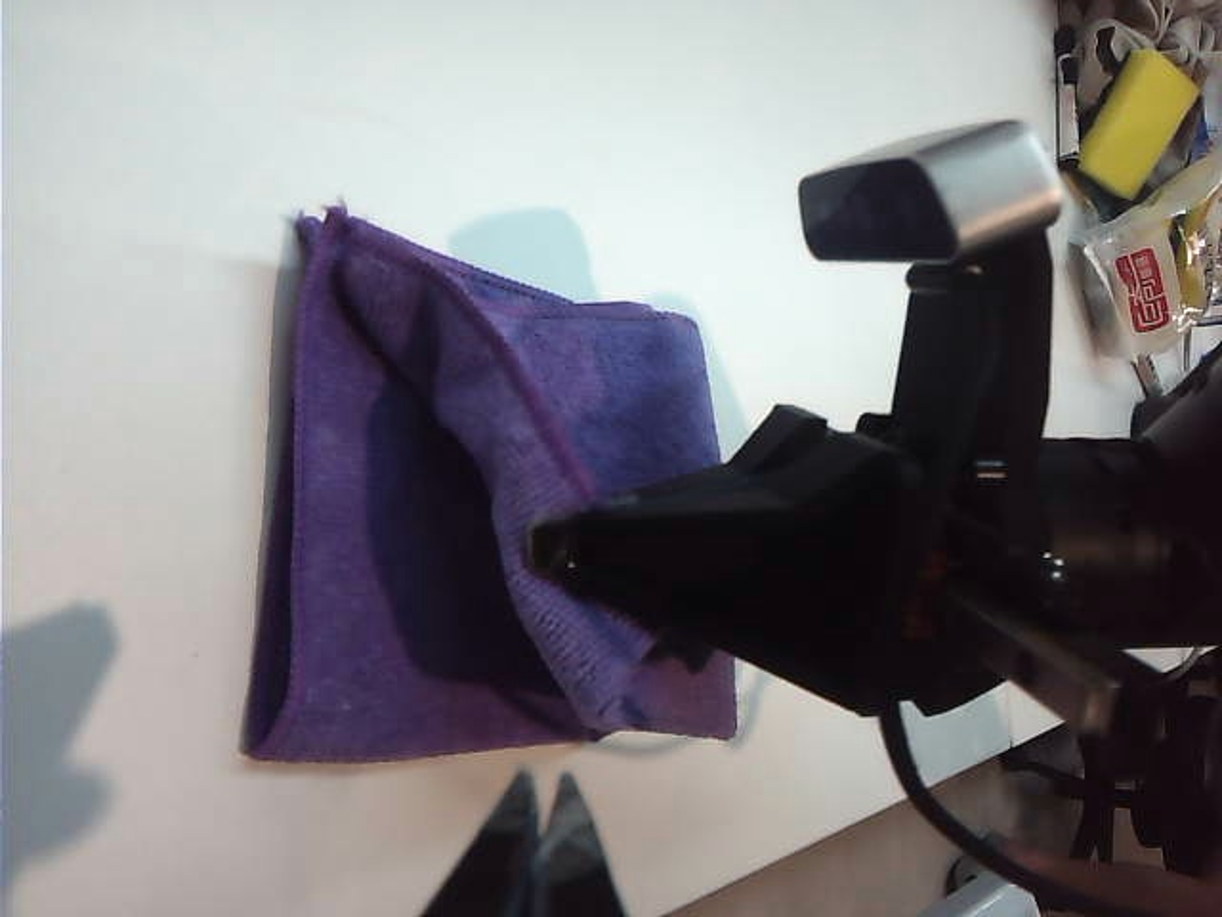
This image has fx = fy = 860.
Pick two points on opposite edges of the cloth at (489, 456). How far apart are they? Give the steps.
Physical size ≈ 14.6 cm
Opposite edges: (489, 274), (489, 747)
Size in pixels = 747 − 274 = 473 px
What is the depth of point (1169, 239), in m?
0.717
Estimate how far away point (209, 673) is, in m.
0.214
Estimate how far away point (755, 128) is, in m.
0.415
